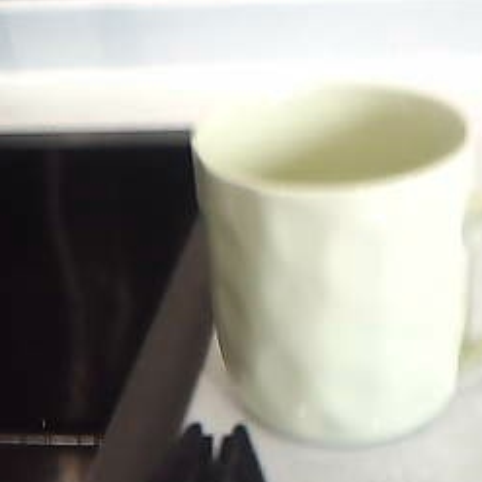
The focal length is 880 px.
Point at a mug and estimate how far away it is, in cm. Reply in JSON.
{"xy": [342, 209], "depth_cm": 24.2}
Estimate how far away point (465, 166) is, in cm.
25.7
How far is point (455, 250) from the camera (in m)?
0.26
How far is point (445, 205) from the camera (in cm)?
25.3
